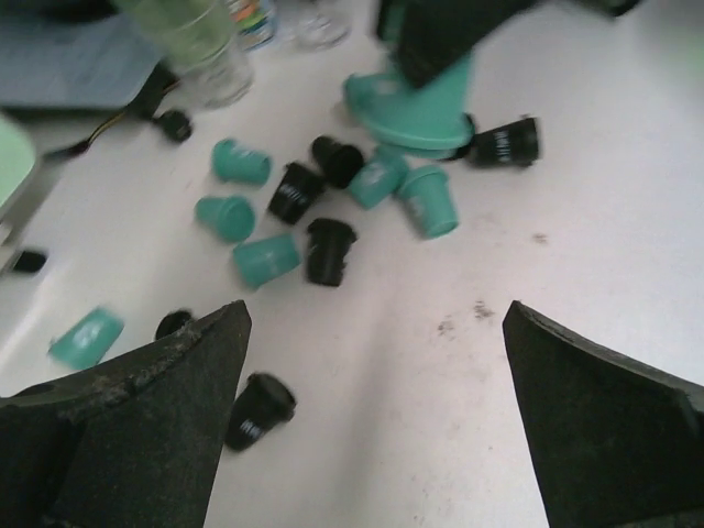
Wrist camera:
**Question:** Which is closer to where the photo was taken from, the surface at (x=404, y=355) or the surface at (x=675, y=400)?
**Answer:** surface at (x=675, y=400)

**Question:** Of the two, the surface at (x=257, y=117) and the surface at (x=479, y=354), which is closest to the camera?
**Answer:** surface at (x=479, y=354)

**Question:** What's the camera depth reading for the surface at (x=507, y=470), in meters?
**Answer:** 0.233

**Question:** What's the spatial distance between the surface at (x=246, y=402) and the surface at (x=257, y=117), in meters?
**Answer:** 0.271

**Question:** how far away is the surface at (x=413, y=234) from the camera in this shot
Use meters.
**Answer:** 0.313

**Question:** camera to the surface at (x=246, y=402) distance pls
Use meters.
**Answer:** 0.250

**Question:** Determine the distance from the surface at (x=507, y=470) to the surface at (x=413, y=234). Use meters.
**Answer:** 0.161

